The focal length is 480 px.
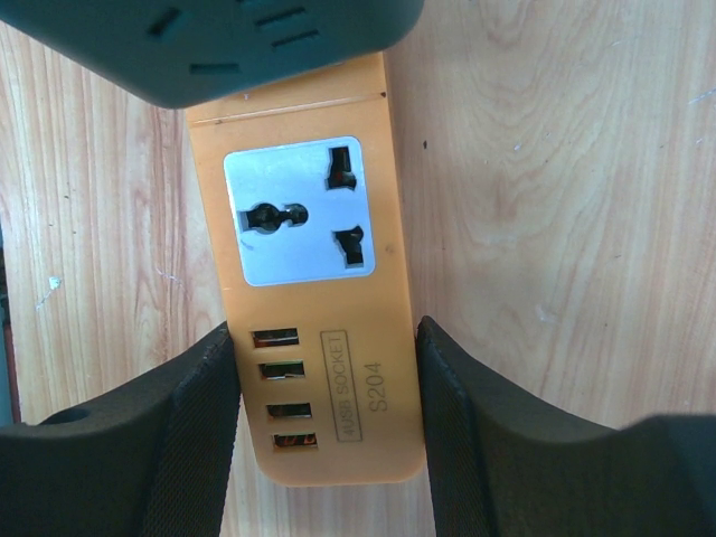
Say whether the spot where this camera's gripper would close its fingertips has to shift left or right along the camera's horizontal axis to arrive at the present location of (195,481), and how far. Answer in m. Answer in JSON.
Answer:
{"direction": "left", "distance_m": 0.024}

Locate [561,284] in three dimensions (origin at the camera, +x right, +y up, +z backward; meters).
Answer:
(0.062, -0.005, -0.148)

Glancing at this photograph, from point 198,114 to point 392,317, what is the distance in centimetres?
6.8

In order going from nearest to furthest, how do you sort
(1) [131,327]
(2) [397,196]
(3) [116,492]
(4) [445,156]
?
(3) [116,492] → (2) [397,196] → (4) [445,156] → (1) [131,327]

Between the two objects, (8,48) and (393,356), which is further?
(8,48)

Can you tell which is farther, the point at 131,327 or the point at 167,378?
the point at 131,327

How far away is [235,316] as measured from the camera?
12.6 cm

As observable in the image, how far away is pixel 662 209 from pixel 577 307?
3.7 cm

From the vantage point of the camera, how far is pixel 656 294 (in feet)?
0.478

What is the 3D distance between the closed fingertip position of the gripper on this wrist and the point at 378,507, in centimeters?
7.2

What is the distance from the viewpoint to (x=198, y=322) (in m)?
0.165

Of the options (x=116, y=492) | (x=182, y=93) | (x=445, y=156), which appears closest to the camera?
(x=116, y=492)

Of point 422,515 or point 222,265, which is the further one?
point 422,515

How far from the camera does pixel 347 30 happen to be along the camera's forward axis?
81mm

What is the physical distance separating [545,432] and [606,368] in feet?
0.342

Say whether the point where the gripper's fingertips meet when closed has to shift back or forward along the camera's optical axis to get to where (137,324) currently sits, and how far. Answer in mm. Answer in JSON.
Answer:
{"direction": "forward", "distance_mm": 19}

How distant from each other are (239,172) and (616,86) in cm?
10.7

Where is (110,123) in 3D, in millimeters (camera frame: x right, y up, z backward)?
(-81, 47, -154)

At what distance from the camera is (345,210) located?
0.117 metres

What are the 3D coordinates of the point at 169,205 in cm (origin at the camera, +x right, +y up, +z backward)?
(-6.2, 2.1, -15.8)

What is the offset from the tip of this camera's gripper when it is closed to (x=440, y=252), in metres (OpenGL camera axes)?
(0.034, 0.024, -0.002)

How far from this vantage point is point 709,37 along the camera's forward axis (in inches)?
5.13

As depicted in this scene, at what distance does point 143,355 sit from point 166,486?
3.99 inches

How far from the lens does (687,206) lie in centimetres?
14.0

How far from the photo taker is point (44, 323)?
173mm

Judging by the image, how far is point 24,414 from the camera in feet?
0.597
